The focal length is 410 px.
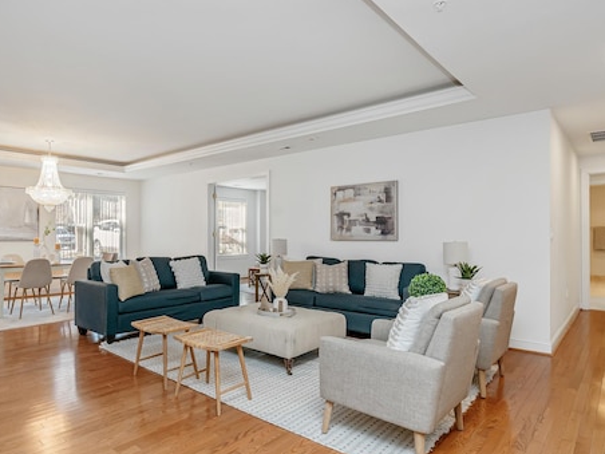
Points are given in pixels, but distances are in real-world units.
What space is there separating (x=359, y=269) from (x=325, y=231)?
39.0 inches

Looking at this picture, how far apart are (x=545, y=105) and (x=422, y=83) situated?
124 cm

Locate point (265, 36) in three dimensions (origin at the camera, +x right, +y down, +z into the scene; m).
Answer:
(-0.28, -1.38, 2.99)

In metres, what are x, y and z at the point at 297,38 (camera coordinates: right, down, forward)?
(-0.04, -1.38, 3.04)

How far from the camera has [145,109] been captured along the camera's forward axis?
4584 millimetres

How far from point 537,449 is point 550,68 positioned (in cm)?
270

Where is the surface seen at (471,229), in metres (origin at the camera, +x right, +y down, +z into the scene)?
(1.92, 0.03, 4.86)

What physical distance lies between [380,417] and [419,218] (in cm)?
337

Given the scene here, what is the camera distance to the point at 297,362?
3844mm

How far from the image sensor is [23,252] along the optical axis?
7398 millimetres

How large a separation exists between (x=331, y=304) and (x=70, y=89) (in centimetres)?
365

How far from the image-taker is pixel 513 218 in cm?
460

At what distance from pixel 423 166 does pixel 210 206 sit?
425cm

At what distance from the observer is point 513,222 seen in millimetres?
4597

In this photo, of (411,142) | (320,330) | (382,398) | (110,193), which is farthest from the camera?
(110,193)

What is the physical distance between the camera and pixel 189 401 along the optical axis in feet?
9.59

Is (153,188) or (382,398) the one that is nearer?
(382,398)

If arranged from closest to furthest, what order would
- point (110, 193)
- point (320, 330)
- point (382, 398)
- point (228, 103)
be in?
point (382, 398) → point (320, 330) → point (228, 103) → point (110, 193)

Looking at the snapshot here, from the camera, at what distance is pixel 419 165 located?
5.26 m

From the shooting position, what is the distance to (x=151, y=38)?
2930 millimetres

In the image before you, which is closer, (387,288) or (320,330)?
(320,330)

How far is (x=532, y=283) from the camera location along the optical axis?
4.49 m

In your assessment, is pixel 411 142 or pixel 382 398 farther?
pixel 411 142
